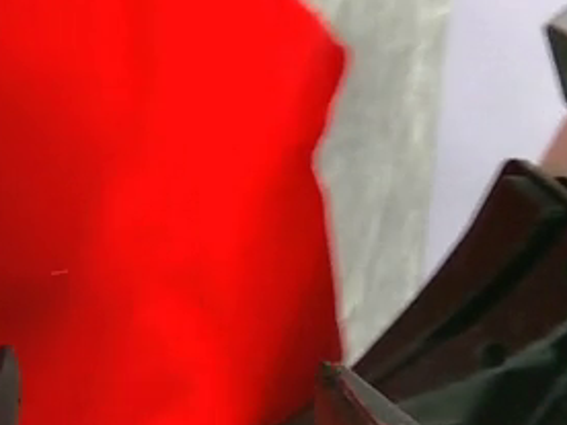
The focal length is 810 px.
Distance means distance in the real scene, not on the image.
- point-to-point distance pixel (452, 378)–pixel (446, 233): 46.6 cm
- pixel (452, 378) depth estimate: 23.4 cm
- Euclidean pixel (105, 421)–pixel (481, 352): 10.9 cm
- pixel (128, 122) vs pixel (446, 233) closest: pixel (128, 122)
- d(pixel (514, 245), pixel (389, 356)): 4.9 cm
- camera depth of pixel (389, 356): 24.6 cm
